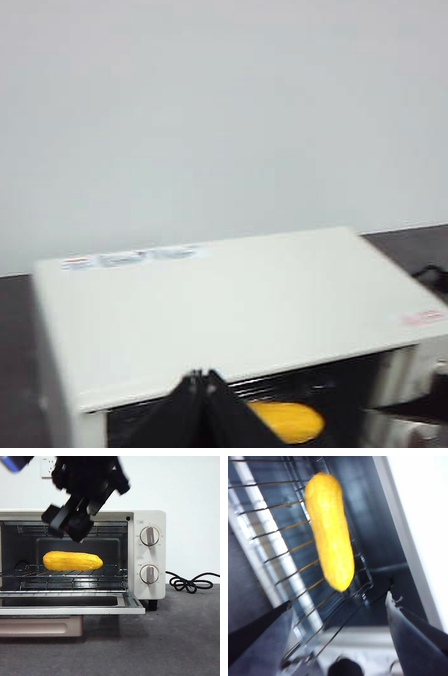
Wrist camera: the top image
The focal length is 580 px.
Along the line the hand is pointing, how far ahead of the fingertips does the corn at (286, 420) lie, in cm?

34.1 cm.

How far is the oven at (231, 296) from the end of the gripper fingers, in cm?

40.9 cm.

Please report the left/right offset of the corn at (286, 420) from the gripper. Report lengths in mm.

Right 75 mm.

